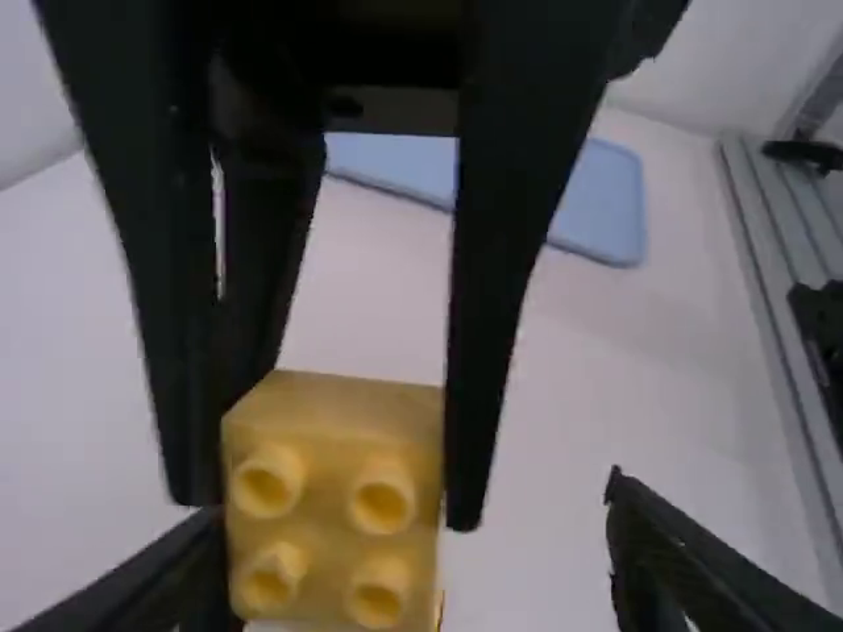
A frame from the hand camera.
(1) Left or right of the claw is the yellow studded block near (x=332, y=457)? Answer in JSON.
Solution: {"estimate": "left"}
